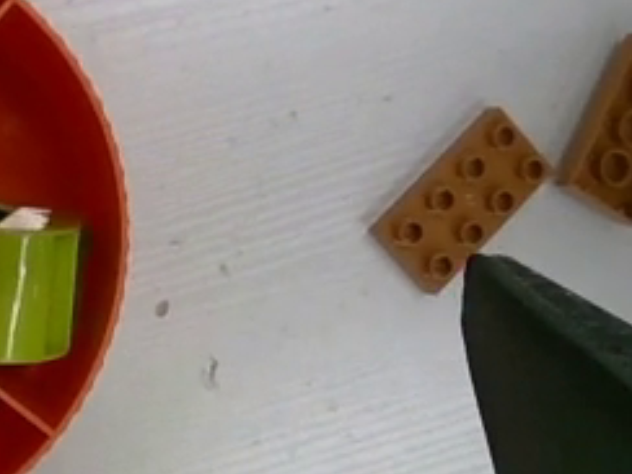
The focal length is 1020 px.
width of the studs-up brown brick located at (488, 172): 3.2 centimeters
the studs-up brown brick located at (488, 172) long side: 6.4 centimeters
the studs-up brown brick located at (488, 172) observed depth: 35.2 centimeters
